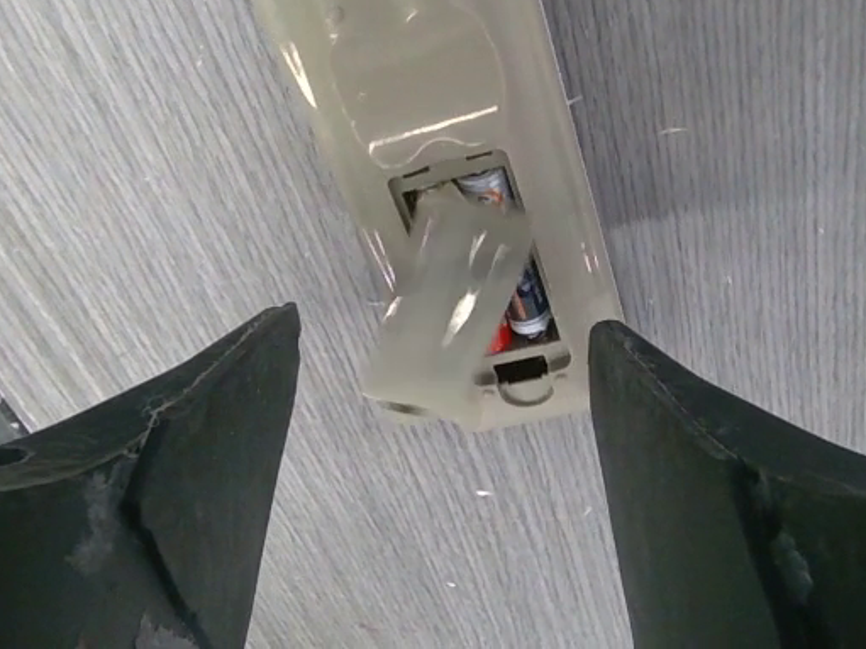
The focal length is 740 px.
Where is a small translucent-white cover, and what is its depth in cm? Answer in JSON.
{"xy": [434, 307], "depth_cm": 15.0}
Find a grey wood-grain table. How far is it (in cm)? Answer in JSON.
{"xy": [832, 90], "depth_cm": 15.1}
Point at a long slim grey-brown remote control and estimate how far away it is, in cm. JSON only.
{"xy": [410, 21], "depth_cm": 12.6}
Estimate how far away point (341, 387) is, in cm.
20.3
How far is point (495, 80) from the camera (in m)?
0.132
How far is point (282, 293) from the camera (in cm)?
18.6
